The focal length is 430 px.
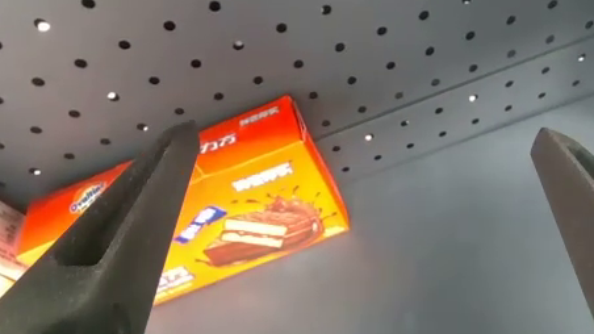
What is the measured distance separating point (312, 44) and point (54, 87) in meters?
0.14

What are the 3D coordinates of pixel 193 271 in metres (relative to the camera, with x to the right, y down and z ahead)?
(-0.069, 0.071, 0.302)

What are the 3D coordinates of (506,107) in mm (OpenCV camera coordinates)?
(151, -43, 297)

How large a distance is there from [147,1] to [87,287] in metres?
0.17

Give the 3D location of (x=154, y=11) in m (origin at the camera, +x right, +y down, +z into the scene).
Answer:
(-0.068, -0.075, 0.211)

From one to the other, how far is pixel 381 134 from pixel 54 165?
208 mm

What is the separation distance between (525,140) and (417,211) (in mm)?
94

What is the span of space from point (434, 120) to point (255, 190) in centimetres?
13.5

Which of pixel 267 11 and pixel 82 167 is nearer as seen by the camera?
pixel 267 11

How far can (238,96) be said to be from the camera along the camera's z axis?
256mm

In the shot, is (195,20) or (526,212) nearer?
(195,20)

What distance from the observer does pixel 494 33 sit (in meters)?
0.25

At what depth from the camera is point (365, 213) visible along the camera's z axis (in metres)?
0.31

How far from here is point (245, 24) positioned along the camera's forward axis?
0.22 meters

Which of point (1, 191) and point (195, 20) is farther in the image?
point (1, 191)

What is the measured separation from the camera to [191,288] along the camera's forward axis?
31.6cm

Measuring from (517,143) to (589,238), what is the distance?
0.741 ft

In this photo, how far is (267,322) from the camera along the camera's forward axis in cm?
28.6

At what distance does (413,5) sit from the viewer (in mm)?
229

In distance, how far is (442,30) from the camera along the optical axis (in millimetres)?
242

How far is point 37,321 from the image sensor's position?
7.2cm
